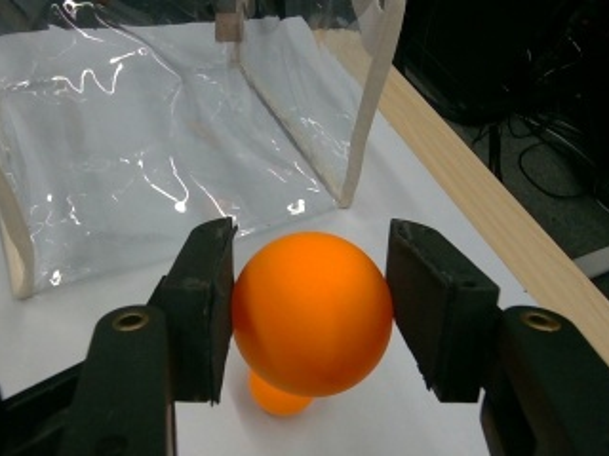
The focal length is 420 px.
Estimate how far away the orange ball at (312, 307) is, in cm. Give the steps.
Real size ~ 3.5 cm
Endpoints: (312, 232), (312, 396)
Size in pixels = 396 - 232 = 164 px
Depth = focal length * real size / size in pixels = 420 * 3.5 / 164 = 9.0 cm
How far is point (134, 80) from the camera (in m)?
0.370
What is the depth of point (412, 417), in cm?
25.6
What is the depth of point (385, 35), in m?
0.200
